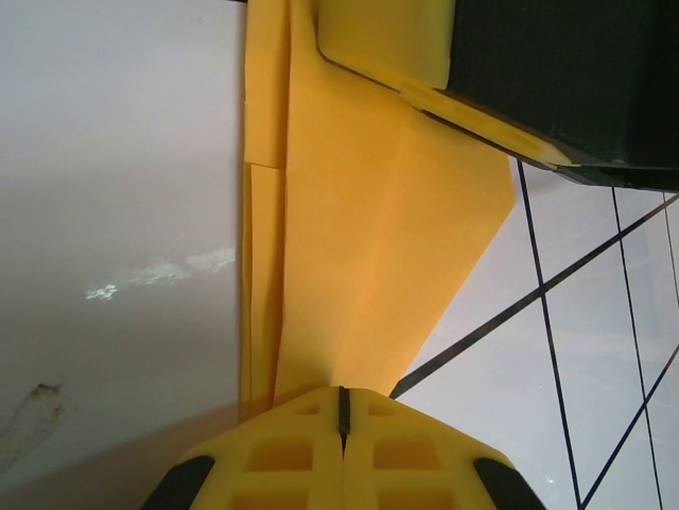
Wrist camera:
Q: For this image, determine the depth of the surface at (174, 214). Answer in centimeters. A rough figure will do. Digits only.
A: 8
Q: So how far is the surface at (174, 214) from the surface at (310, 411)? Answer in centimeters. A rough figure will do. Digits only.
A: 5
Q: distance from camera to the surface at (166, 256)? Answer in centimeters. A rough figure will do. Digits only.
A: 8
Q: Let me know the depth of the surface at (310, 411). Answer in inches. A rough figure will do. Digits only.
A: 3
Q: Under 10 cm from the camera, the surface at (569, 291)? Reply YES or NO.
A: NO.
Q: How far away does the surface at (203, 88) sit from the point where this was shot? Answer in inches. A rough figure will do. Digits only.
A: 3
